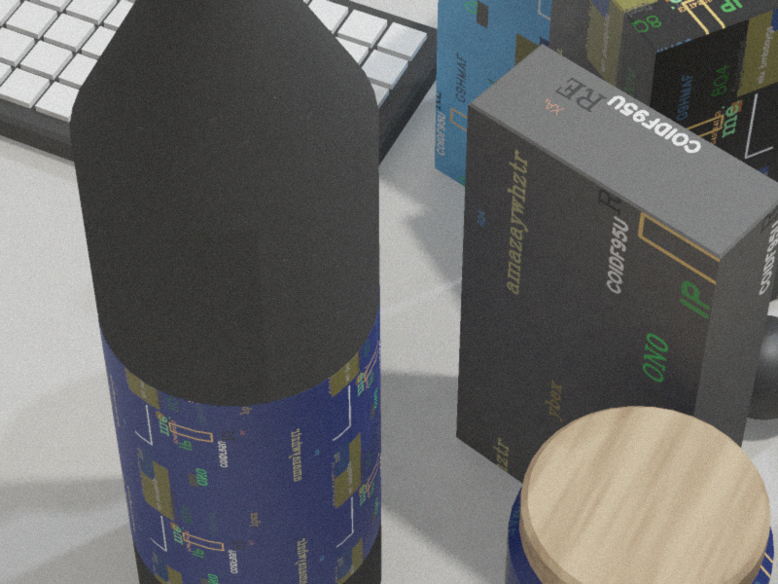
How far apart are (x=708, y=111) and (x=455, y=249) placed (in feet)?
0.530

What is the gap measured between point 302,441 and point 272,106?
131 millimetres

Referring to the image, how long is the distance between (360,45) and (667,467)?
33.7cm

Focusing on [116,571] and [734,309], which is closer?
[734,309]

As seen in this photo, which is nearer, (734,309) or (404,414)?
(734,309)

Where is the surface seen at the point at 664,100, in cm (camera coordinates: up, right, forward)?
(6.6, 9.5, 77.6)

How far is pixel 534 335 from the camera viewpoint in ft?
2.552

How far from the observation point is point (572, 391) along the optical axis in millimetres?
783

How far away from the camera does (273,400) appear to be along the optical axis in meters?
0.675

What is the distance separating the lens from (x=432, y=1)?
101.8 cm

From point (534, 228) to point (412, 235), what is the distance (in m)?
0.191

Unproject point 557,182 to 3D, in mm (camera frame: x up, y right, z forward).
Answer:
(35, 53, 715)

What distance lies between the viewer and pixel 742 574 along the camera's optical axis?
67.1 centimetres

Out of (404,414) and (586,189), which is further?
(404,414)

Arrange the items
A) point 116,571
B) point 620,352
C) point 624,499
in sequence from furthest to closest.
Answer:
point 116,571 → point 620,352 → point 624,499

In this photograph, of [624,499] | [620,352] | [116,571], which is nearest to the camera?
[624,499]

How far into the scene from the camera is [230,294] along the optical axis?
635 mm

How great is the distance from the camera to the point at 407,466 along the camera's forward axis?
851mm

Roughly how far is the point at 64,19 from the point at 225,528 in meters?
0.338

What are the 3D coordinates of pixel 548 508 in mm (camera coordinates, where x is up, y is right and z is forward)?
(-66, 48, 685)

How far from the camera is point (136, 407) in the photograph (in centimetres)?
69.5

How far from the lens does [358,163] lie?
2.067 feet

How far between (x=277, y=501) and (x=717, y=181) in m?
0.170
